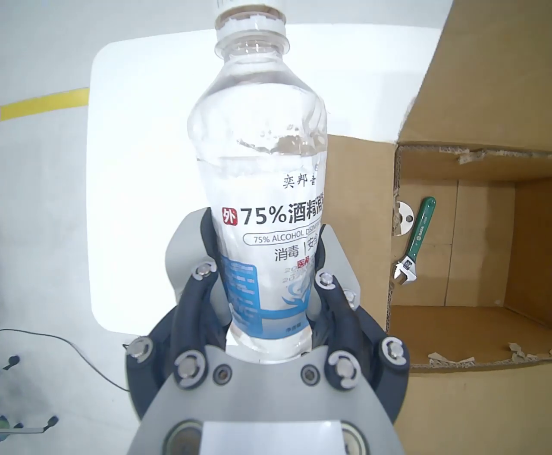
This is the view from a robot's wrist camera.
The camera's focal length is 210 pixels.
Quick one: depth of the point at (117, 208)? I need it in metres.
0.397

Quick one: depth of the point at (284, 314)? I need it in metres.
0.109

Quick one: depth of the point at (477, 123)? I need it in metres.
0.161

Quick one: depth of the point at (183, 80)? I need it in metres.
0.369

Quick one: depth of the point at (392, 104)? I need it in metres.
0.340

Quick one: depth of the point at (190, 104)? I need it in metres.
0.371

